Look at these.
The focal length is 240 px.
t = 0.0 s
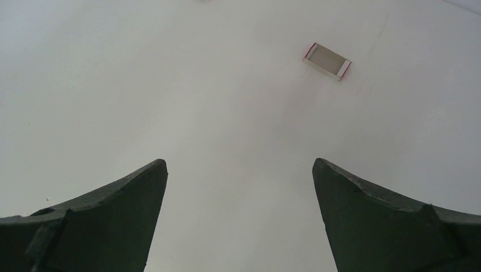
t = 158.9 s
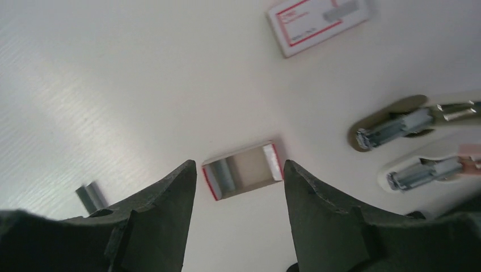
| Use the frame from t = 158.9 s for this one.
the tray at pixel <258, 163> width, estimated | 0.040m |
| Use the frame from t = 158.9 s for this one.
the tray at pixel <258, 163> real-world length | 0.068m |
